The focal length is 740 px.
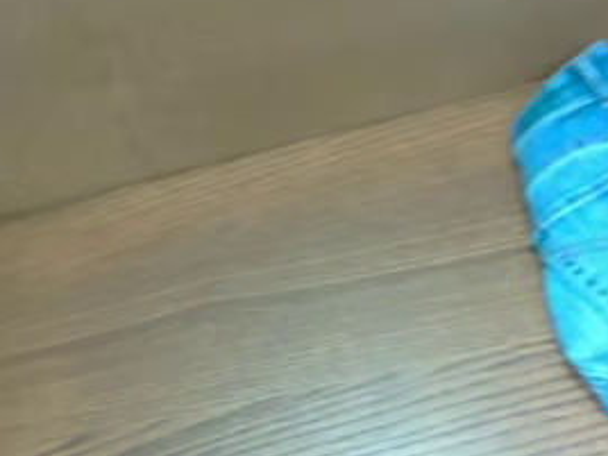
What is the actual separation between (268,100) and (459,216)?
198 millimetres

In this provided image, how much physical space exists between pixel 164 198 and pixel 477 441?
370 mm

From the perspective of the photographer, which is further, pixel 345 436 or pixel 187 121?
pixel 187 121

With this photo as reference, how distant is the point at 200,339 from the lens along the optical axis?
638mm

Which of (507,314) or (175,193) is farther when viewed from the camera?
(175,193)

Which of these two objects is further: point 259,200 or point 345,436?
point 259,200

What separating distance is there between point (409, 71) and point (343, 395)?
29.7 cm

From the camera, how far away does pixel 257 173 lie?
72.6 cm

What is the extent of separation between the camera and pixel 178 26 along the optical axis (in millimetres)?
592

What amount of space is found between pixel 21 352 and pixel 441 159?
1.405 ft

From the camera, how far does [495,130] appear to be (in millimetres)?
709

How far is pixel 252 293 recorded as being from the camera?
654 mm

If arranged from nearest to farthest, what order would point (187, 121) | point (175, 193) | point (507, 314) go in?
point (507, 314)
point (187, 121)
point (175, 193)

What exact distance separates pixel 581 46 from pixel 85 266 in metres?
0.500

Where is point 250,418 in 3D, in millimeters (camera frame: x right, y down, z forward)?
(-44, 156, 592)

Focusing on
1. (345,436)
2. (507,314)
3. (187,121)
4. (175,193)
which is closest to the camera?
(345,436)

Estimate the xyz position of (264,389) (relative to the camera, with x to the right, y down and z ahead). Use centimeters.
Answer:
(-3.4, 13.4, 60.4)

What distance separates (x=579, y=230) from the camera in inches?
23.77

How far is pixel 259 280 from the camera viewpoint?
26.05 inches

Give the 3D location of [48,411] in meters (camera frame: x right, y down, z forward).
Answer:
(-0.226, 0.163, 0.621)

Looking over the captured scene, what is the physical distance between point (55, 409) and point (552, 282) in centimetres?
42.8

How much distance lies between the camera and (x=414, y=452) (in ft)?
1.837

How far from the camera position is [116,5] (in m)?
0.563
